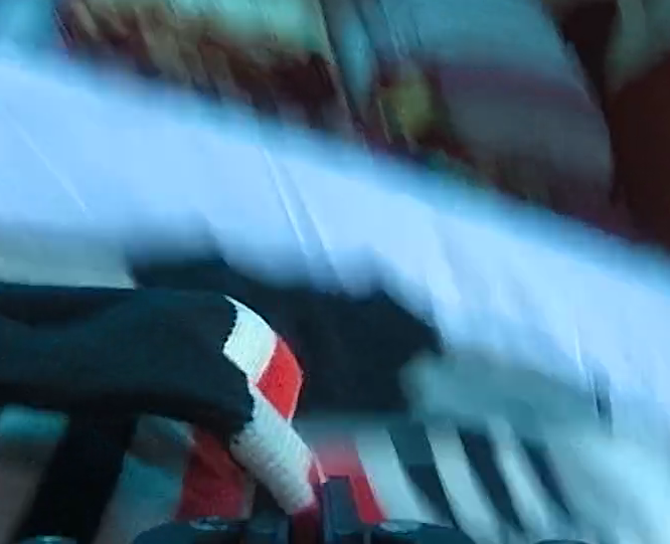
- Which lies at the greater depth: the point at column 98, row 229 or the point at column 532, row 241?
- The point at column 532, row 241 is more distant.
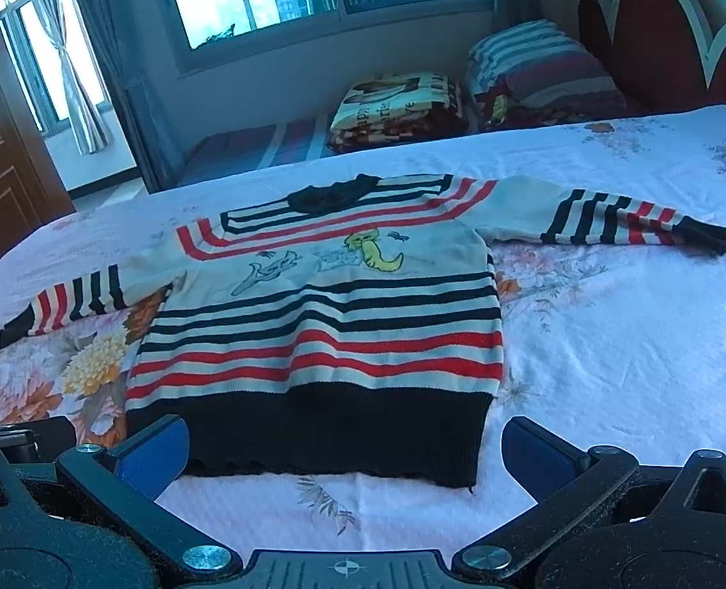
- Which lies at the greater depth: the point at column 499, row 410 or the point at column 286, row 249?
- The point at column 286, row 249 is more distant.
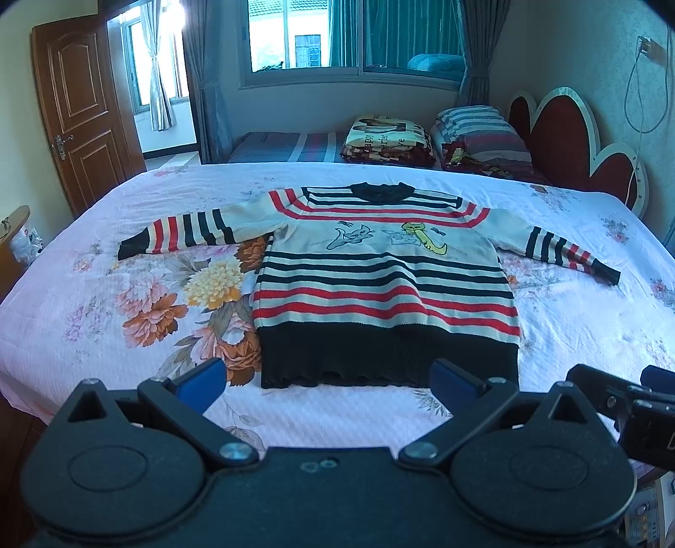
- Which lies at the greater depth: the point at column 451, row 485 or the point at column 289, row 346?
- The point at column 289, row 346 is more distant.
